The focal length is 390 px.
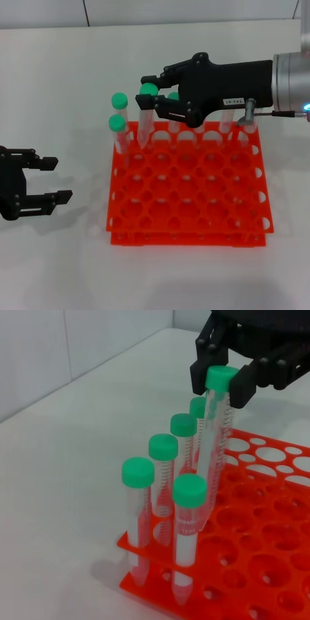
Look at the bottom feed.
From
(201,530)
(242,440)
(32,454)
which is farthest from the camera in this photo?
(32,454)

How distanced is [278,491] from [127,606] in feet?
0.518

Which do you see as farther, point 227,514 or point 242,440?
point 242,440

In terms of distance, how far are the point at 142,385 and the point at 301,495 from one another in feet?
1.196

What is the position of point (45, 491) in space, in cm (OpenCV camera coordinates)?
(-11.1, 2.7, 40.4)

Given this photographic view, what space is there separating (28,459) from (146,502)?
23.9 centimetres

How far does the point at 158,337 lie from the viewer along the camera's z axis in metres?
0.840

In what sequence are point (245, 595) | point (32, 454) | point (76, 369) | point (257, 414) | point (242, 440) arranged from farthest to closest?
point (76, 369)
point (257, 414)
point (32, 454)
point (242, 440)
point (245, 595)

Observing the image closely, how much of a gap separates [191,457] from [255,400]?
0.310m

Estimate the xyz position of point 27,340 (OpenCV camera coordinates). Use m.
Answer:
(-0.168, -0.164, 0.528)

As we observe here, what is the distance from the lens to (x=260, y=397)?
60.1 centimetres

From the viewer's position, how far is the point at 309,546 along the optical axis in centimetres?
27.5

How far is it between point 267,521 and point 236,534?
31 millimetres

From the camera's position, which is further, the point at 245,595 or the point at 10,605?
the point at 10,605

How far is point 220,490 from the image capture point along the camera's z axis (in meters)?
0.338

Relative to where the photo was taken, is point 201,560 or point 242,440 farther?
point 242,440

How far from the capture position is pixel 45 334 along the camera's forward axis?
554mm

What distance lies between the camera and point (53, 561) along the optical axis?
1.074 ft

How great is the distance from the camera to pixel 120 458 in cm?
45.7

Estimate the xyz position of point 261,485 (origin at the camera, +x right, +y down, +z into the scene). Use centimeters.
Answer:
(9.3, 1.8, 34.3)

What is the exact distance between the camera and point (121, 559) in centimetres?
33.0

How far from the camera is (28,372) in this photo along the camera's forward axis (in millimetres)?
546

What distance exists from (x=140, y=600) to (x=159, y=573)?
0.080 feet
